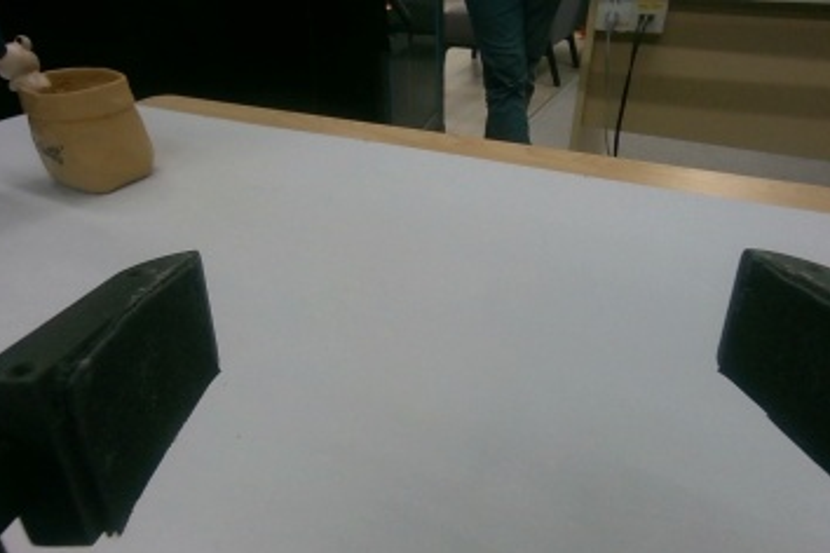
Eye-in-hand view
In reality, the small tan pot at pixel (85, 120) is 75mm wide.
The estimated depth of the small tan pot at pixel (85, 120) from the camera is 365mm.
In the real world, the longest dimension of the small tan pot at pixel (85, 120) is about 105mm.
